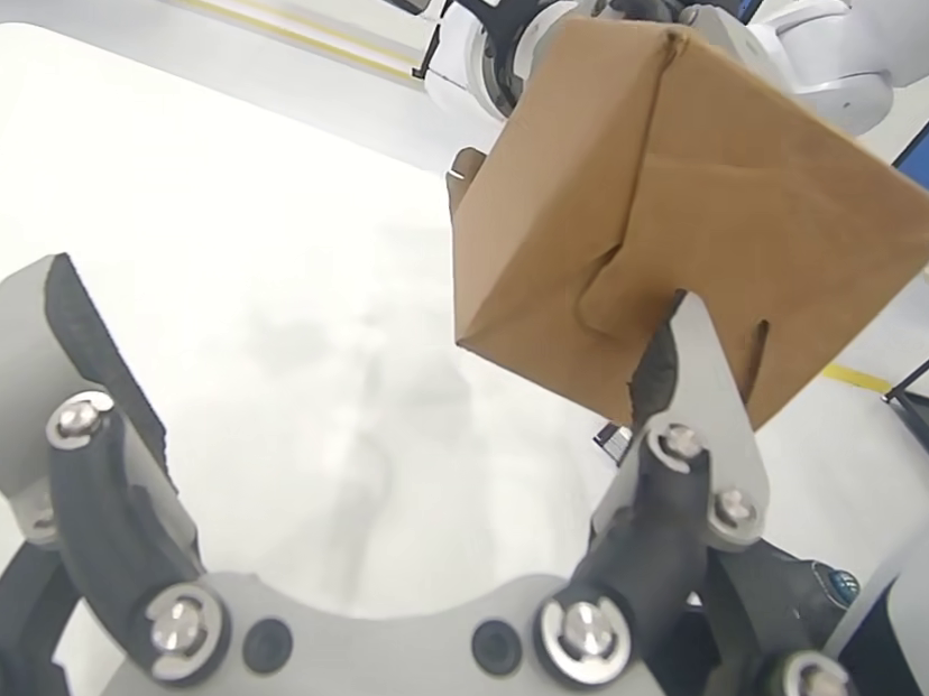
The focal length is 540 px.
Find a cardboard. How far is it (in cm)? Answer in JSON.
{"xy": [643, 172], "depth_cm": 10.9}
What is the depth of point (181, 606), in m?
0.060
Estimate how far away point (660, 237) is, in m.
0.115
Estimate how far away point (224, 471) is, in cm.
27.7
